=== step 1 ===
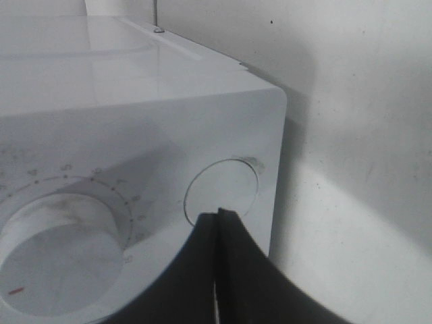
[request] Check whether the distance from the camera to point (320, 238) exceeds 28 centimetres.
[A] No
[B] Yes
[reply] A
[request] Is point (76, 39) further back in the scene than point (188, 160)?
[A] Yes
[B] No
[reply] A
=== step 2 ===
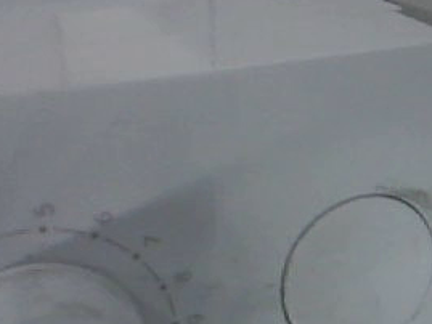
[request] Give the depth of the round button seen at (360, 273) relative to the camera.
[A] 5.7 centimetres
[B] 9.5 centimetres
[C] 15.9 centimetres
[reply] C
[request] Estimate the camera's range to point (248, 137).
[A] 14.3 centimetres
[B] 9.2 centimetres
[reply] A
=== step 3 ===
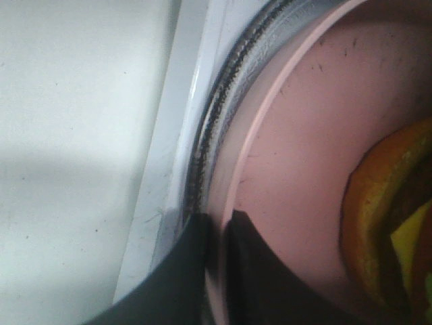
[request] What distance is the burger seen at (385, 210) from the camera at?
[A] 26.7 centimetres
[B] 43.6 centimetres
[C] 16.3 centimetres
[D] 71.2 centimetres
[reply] C
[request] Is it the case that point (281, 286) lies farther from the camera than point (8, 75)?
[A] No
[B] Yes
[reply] A
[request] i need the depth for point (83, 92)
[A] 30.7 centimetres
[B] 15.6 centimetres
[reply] B
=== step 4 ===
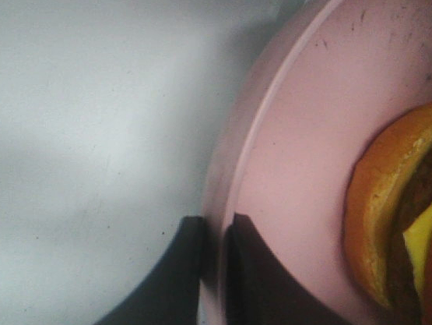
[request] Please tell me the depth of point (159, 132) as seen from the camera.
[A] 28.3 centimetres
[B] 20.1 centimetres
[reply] B
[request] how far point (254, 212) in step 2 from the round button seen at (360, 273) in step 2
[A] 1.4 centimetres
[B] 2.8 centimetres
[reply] B
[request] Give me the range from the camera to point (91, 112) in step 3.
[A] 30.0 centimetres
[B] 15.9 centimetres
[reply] B
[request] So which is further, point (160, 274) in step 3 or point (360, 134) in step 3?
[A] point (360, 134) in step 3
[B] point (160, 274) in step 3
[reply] A
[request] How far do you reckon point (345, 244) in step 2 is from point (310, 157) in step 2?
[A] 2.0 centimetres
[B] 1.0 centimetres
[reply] A
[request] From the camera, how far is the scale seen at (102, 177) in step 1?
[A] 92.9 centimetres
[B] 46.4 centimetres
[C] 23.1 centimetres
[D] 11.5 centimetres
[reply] D
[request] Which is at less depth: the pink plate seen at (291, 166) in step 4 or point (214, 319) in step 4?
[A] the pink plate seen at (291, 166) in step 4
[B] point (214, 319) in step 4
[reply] B
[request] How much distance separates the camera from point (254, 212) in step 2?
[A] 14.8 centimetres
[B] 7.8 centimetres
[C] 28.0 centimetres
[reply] A
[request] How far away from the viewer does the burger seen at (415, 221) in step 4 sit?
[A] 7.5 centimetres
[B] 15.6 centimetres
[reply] B
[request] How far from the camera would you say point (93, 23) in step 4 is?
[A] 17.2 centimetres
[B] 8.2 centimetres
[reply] A
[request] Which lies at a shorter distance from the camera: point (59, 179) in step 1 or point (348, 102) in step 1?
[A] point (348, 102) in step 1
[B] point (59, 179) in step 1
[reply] B
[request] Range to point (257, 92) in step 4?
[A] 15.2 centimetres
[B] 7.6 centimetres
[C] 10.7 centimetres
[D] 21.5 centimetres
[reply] C
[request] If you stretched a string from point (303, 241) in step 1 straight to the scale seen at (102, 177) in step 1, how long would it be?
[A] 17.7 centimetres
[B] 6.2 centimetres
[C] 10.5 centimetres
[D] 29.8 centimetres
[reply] C
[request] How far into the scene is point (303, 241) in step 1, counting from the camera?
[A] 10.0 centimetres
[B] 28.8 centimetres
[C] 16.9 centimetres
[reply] C
